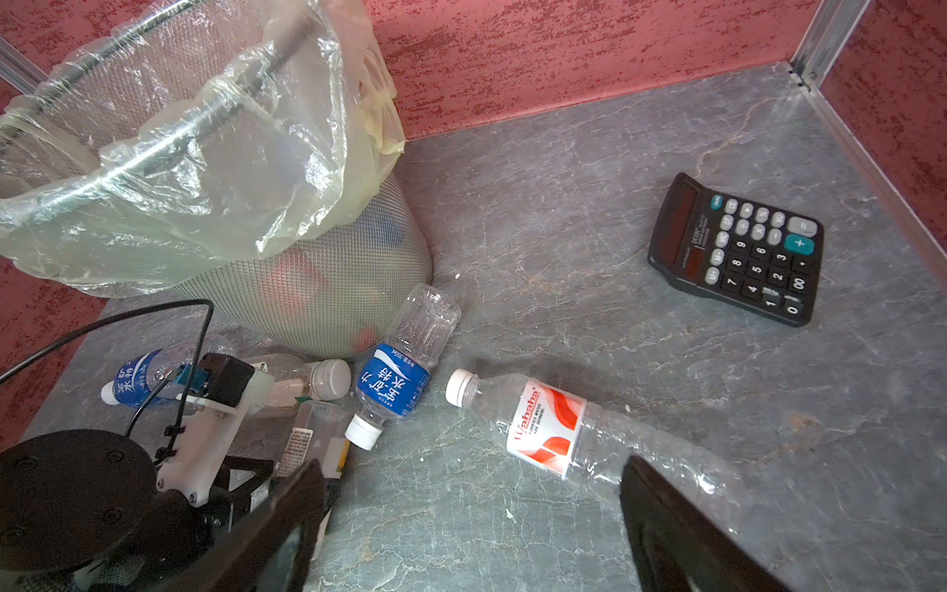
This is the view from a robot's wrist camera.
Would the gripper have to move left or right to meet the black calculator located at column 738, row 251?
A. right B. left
A
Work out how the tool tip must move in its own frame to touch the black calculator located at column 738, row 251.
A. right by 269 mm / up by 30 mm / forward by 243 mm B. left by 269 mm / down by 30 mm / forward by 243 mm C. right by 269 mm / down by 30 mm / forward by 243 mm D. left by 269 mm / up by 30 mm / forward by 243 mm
C
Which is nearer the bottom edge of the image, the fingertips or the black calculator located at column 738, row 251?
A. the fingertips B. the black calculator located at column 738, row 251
A
